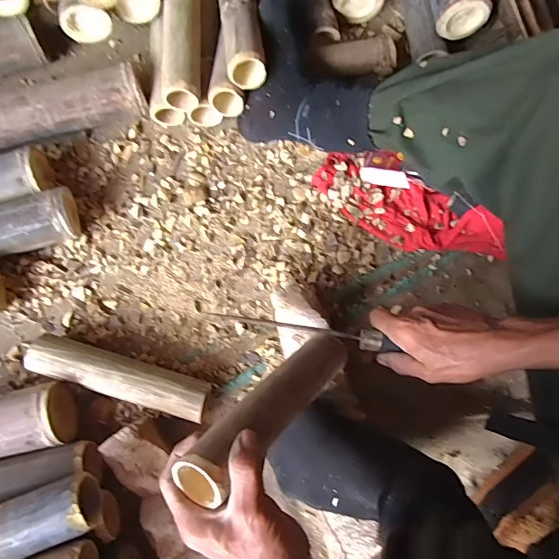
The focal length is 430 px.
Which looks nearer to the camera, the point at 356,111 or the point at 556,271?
the point at 556,271

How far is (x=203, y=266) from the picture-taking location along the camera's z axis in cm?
63.2

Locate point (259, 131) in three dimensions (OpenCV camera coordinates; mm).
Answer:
(-32, -222, 649)

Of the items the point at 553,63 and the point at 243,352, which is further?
the point at 243,352

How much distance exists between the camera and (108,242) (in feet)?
2.08

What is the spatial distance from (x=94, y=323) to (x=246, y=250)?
23.8 centimetres

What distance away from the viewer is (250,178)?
2.203 feet

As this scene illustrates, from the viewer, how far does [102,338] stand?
0.60m

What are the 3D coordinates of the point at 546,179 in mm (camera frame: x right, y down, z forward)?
(278, -105, 464)

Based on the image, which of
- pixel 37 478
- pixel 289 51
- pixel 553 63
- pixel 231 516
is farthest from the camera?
pixel 289 51

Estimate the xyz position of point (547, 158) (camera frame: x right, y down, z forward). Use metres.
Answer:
(0.277, -0.125, 0.460)

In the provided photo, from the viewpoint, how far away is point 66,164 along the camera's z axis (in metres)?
0.66

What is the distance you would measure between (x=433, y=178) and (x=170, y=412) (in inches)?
17.04

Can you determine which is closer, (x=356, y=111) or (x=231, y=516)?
(x=231, y=516)

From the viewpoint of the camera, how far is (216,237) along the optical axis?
2.117 feet

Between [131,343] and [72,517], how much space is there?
227mm

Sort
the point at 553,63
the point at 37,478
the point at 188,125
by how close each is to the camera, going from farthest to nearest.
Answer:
the point at 188,125 > the point at 37,478 > the point at 553,63

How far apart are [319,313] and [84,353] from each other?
1.002 feet

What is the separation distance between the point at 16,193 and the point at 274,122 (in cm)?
37.9

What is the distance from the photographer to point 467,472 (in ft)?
1.82

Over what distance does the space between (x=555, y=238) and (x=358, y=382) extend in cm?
27.7

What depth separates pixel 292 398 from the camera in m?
0.43

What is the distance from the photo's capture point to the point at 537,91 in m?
0.45
